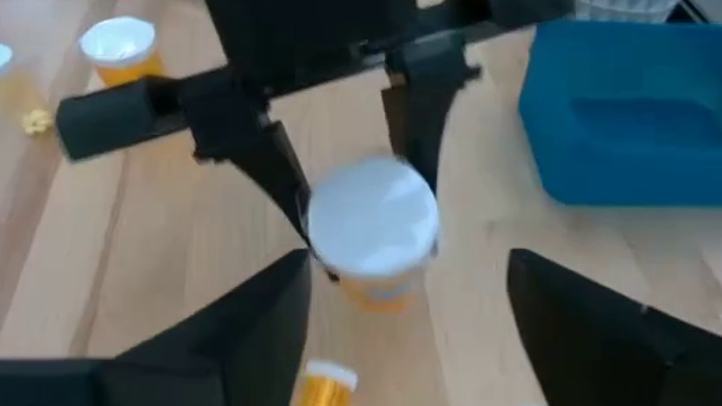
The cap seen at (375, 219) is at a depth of 15.9 cm.
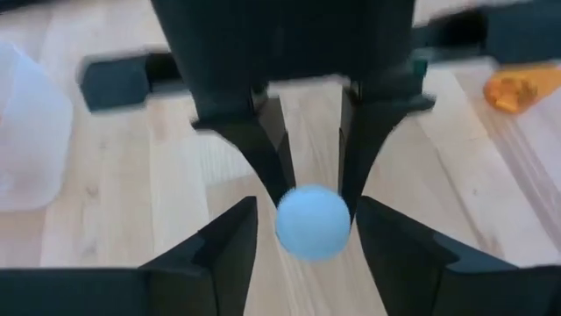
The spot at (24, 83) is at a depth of 22.2 cm.
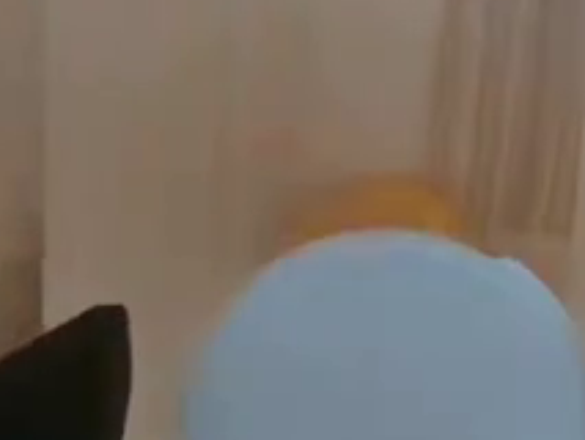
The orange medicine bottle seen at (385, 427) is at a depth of 9.3 cm.
